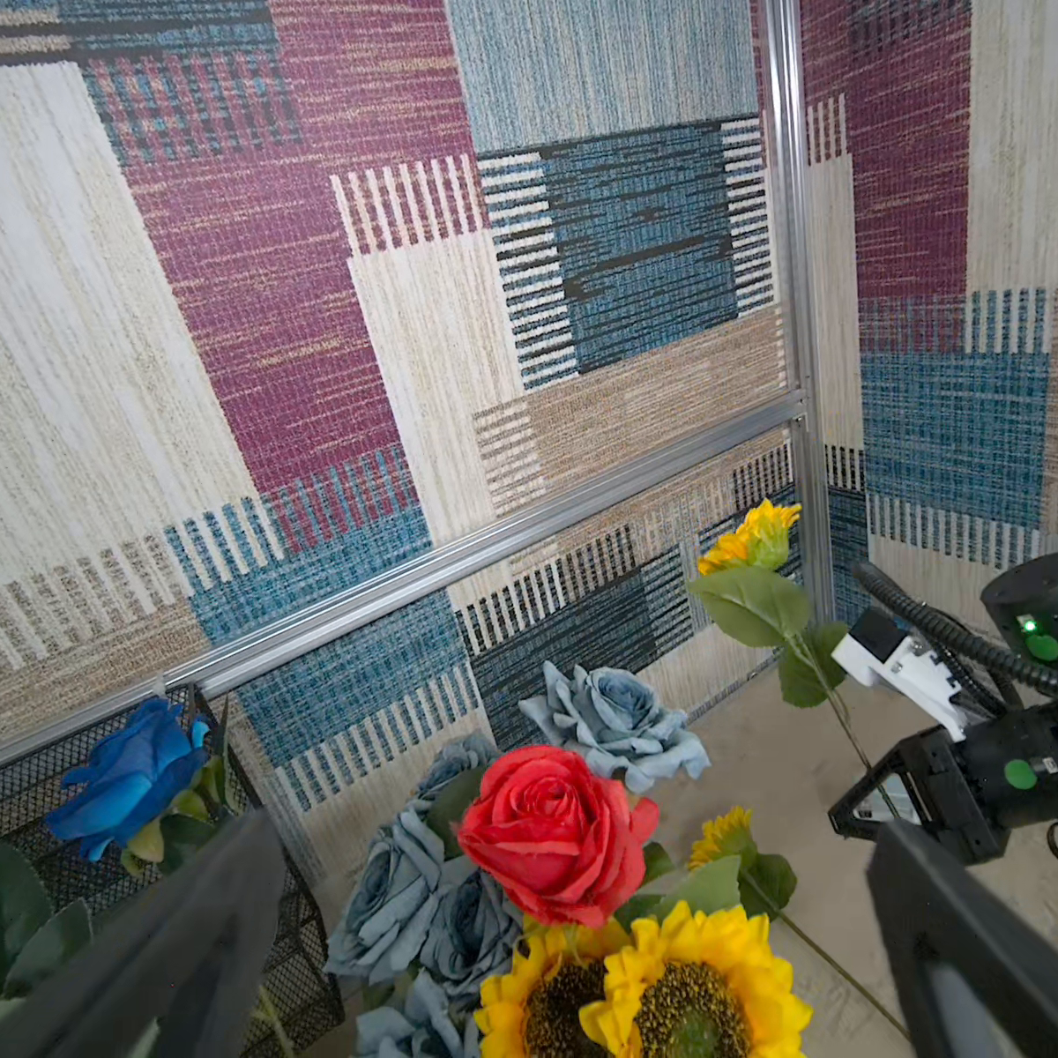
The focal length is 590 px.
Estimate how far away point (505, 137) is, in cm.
56.2
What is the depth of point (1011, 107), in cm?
55.1
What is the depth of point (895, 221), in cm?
68.1
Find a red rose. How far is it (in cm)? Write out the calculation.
Position in the image: (557, 834)
Edges: (480, 789), (637, 889)
Size in the image = sqrt((637 - 480)**2 + (889 - 789)**2) = 186 px
Actual size ~ 7.7 cm
Distance = focal length * actual size / size in the image = 590 * 7.7 / 186 = 24.4 cm
